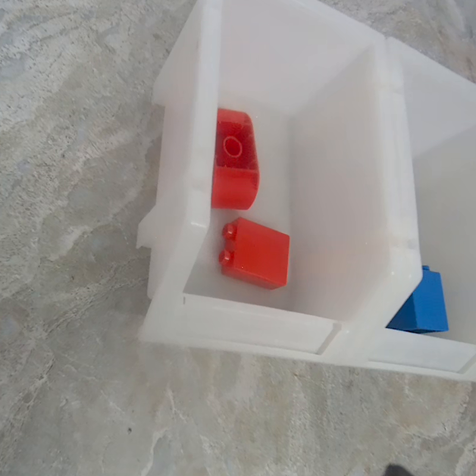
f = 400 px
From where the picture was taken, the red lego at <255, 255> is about 24.3 centimeters away.
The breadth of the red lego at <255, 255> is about 4.1 centimeters.
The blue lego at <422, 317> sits 26.5 centimeters from the camera.
